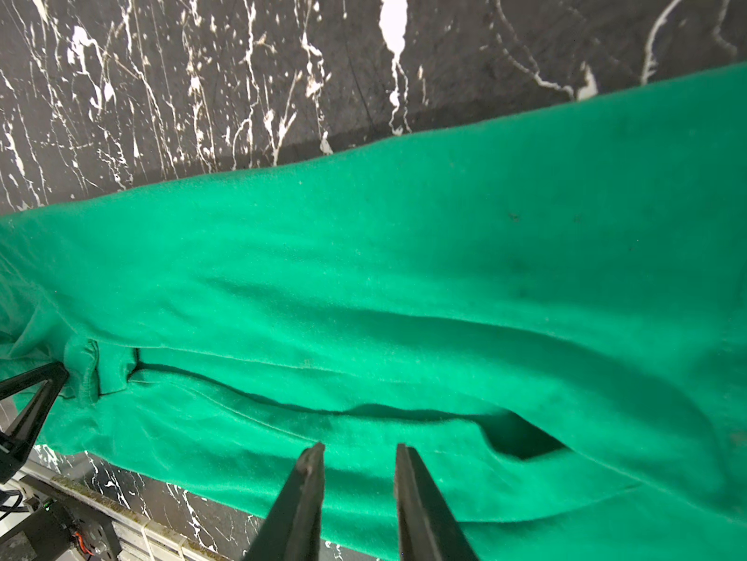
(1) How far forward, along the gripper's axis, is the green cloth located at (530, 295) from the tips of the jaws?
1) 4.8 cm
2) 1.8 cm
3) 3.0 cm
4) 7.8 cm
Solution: 1
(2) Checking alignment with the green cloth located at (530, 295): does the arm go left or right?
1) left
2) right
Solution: 2
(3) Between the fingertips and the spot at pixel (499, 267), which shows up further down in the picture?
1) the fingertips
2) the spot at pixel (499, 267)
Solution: 1
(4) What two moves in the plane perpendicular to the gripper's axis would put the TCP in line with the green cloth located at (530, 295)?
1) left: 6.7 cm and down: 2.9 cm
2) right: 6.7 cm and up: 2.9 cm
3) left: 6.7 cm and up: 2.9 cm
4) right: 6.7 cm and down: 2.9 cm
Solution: 2
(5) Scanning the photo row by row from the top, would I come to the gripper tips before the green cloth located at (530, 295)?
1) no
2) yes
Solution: 1
